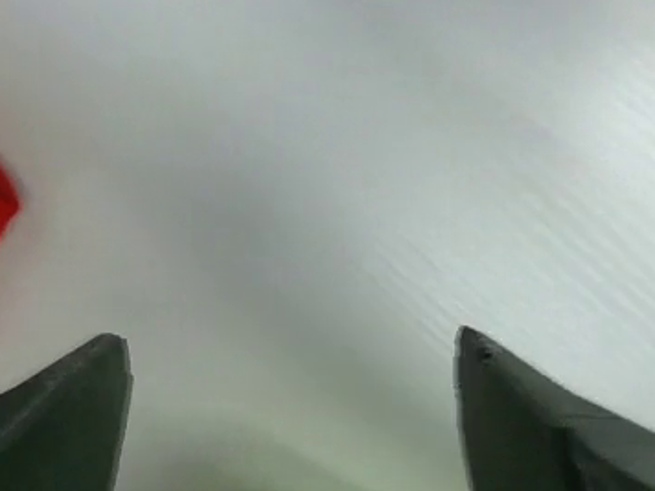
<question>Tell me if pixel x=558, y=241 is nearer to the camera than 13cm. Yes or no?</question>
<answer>no</answer>
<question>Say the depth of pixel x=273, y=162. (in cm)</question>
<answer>About 28.2cm.</answer>
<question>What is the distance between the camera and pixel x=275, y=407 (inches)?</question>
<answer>Looks like 12.5in.</answer>
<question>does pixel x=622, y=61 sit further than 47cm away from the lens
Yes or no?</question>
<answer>no</answer>
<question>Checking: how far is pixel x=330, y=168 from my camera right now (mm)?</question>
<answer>Roughly 278mm from the viewpoint.</answer>
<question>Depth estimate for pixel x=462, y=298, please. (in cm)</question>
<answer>It's about 28.1cm away.</answer>
